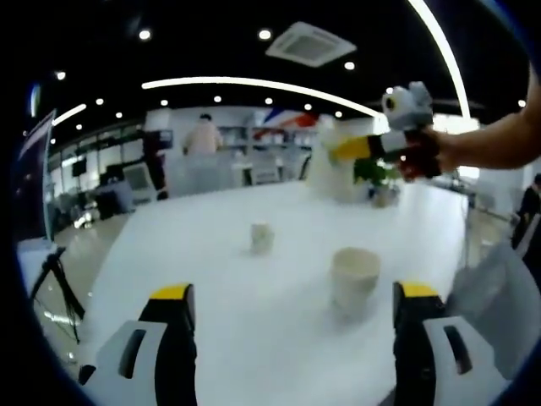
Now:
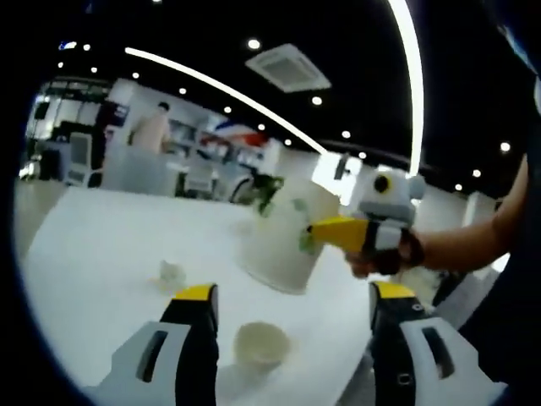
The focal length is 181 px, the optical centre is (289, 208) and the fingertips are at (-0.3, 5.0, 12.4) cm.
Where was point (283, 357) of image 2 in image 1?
[378, 271]
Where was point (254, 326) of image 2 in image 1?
[347, 249]
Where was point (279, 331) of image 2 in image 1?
[369, 252]
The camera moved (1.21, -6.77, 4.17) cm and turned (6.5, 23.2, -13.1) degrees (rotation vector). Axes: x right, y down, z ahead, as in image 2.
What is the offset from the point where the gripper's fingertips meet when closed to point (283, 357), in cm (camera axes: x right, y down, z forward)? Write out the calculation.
In image 1: (378, 271)
Lens distortion: too large to triangulate
Depth by eye ~ 16.6 cm
Right of the camera ~ -0.7 cm
Down from the camera ~ 18.4 cm
Offset = (right, down, depth) - fingertips = (-0.7, 18.4, 16.6) - (-0.3, 5.0, 12.4) = (-0.4, 13.4, 4.2) cm
Between the fingers? no
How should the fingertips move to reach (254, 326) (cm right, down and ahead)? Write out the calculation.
In image 1: (347, 249)
Lens distortion: too large to triangulate
Depth by eye ~ 20.7 cm
Right of the camera ~ -4.7 cm
Down from the camera ~ 16.2 cm
Offset = (right, down, depth) - fingertips = (-4.7, 16.2, 20.7) - (-0.3, 5.0, 12.4) = (-4.4, 11.2, 8.3) cm
Between the fingers? no
